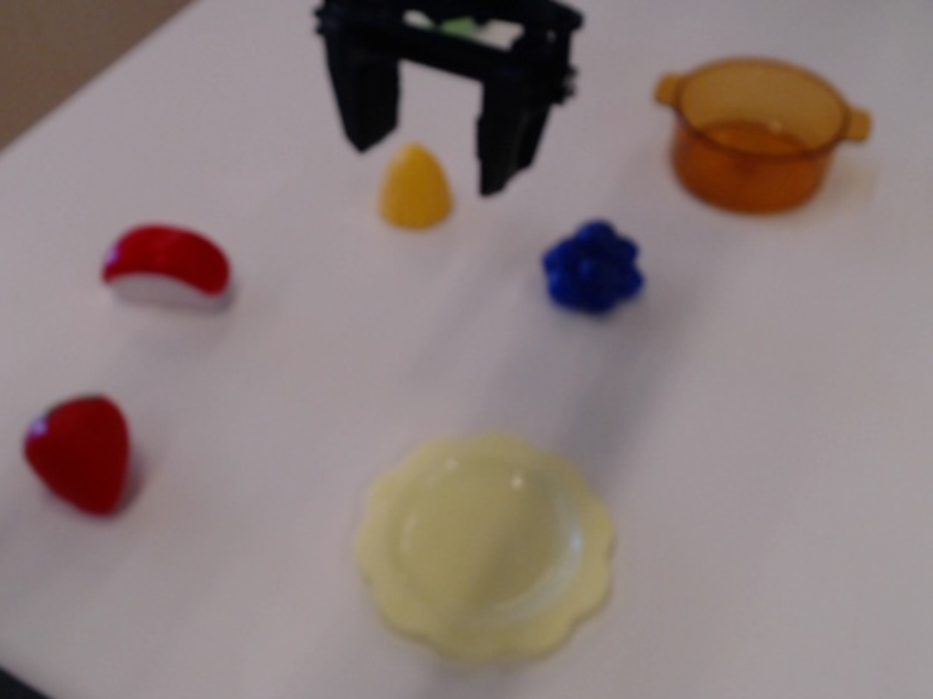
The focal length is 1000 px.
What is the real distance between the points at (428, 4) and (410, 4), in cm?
0.7
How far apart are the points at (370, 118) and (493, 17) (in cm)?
7.6
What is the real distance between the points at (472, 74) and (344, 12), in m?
0.052
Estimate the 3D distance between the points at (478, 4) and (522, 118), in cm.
3.9
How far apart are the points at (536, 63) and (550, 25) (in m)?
0.015
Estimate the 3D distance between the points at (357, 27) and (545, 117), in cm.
7.3
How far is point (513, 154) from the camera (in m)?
0.337
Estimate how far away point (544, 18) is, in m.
0.309
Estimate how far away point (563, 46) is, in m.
0.314
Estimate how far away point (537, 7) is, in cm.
31.6
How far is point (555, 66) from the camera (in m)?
0.318
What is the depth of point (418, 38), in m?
0.341
